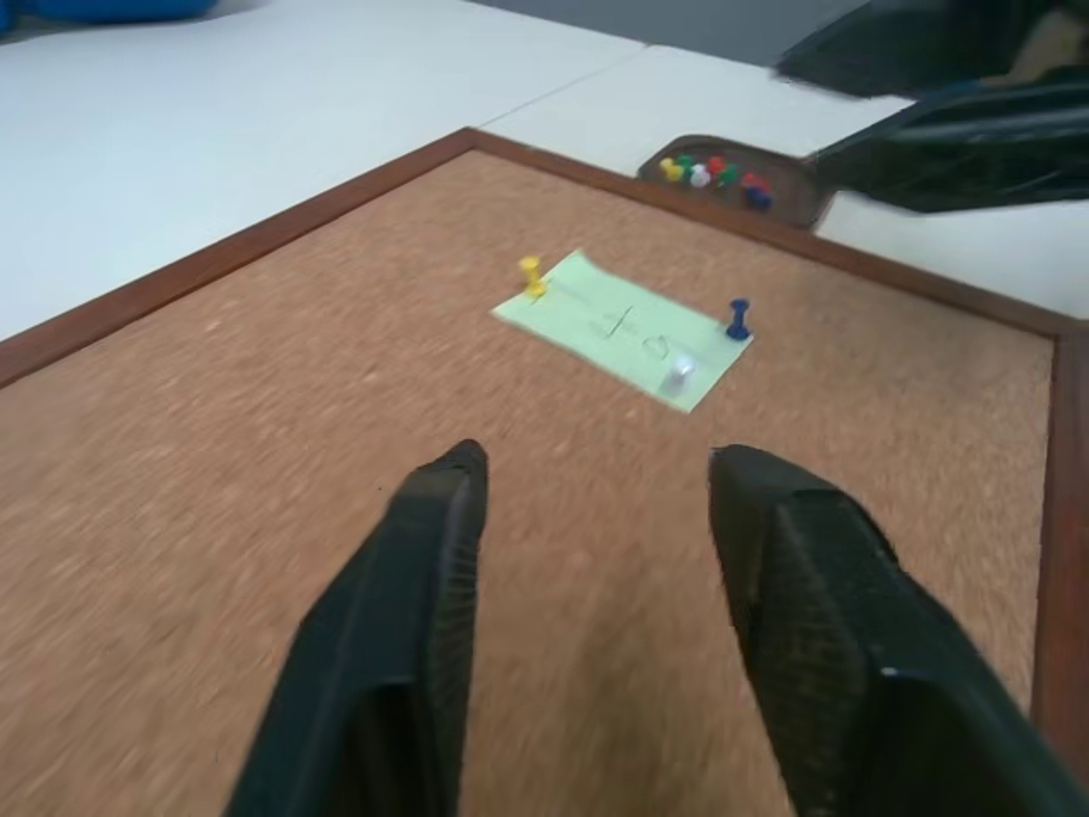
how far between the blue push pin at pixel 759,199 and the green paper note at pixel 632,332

Approx. 12.9 cm

